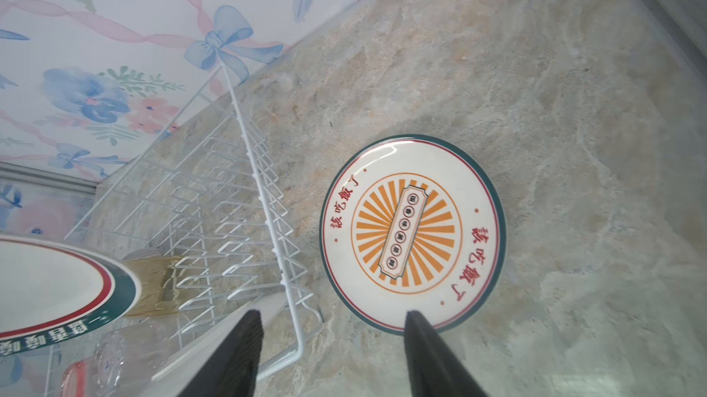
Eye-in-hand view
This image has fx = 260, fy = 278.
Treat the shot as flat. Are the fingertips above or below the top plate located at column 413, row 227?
below
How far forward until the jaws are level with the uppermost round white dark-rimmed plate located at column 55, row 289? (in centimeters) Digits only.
8.4
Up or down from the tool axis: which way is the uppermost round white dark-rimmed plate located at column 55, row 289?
down
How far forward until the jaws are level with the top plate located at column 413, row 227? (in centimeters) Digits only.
14.9
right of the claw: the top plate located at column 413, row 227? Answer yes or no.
yes
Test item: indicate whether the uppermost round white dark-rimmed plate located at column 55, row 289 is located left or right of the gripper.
left
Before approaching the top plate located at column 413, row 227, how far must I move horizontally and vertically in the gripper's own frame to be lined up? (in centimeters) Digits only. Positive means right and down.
[8.3, 7.3]
